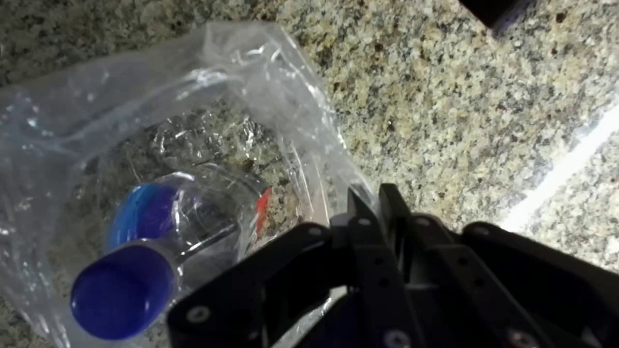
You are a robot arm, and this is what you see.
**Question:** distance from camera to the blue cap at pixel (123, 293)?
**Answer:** around 123 mm

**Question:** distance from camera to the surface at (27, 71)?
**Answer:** around 291 mm

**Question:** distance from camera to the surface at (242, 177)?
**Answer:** around 288 mm

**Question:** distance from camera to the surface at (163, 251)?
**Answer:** around 145 mm

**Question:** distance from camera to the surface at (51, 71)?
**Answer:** around 291 mm

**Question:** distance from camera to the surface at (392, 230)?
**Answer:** around 143 mm

